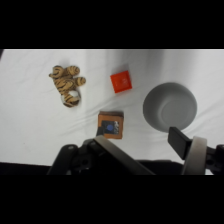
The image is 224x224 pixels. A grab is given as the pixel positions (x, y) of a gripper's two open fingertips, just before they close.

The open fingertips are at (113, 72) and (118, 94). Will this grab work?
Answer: Yes

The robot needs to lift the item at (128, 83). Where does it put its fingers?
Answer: [[109, 85], [133, 78]]

